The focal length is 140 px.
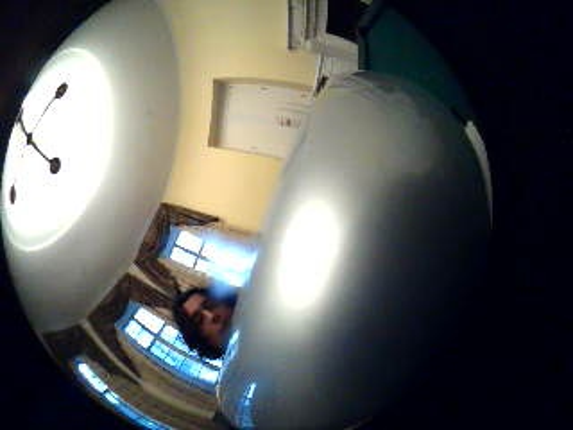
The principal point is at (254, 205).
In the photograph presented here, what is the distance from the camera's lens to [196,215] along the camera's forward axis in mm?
2709
